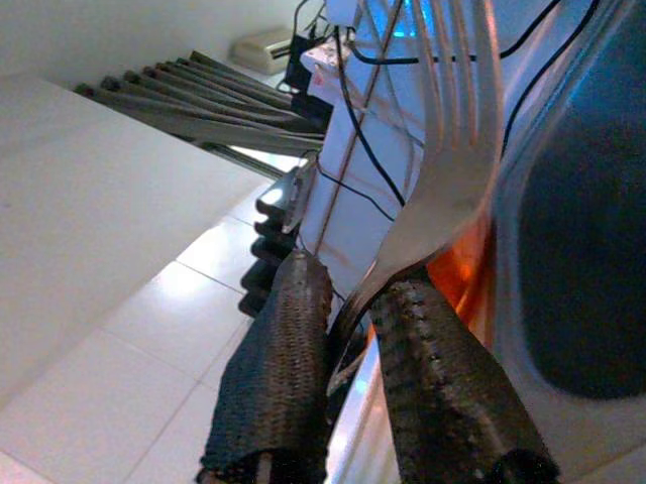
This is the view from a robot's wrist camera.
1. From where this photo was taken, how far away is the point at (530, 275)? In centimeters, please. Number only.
31.3
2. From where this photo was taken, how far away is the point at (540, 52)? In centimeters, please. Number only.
44.7
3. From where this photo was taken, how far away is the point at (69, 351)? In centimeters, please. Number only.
91.5
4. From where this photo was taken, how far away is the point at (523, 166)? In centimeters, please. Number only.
41.9
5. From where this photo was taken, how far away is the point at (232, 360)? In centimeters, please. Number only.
6.9
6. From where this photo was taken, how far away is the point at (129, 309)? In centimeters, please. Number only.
101.9
